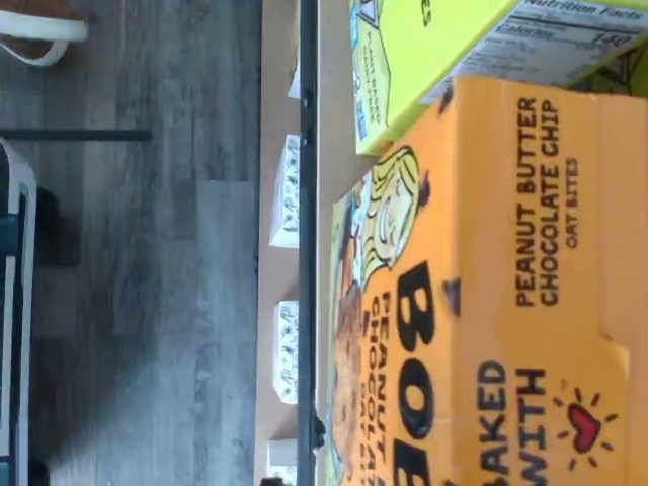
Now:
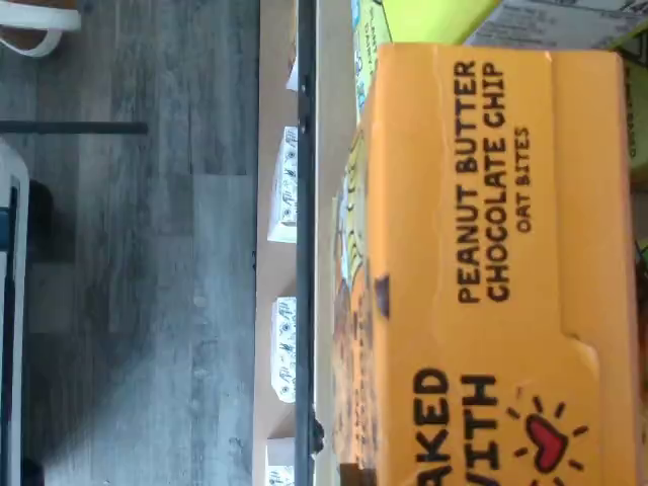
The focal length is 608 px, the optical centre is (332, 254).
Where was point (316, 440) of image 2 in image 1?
[317, 437]
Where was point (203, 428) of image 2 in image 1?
[205, 430]
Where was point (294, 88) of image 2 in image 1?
[295, 97]
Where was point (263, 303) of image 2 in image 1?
[265, 306]
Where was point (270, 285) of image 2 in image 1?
[272, 289]
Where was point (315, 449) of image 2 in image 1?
[316, 444]
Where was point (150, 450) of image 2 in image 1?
[153, 451]
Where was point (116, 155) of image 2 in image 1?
[121, 162]
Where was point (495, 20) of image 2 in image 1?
[480, 51]
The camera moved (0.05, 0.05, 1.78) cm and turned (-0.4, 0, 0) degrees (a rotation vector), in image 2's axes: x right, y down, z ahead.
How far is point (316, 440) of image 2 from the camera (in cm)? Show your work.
In image 1: (317, 437)
Lens distortion: small
Corrected for the turn = (317, 437) rotated by (0.4, 0, 0) degrees = (317, 432)
Disparity in y = 432 - 440 = -8 px, too small to triangulate
Estimated depth ~ 25.8 cm
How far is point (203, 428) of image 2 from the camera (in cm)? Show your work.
In image 1: (205, 430)
Lens distortion: small
Corrected for the turn = (205, 430) rotated by (0.4, 0, 0) degrees = (205, 425)
Disparity in y = 425 - 428 = -3 px, too small to triangulate
Estimated depth ~ 93.0 cm
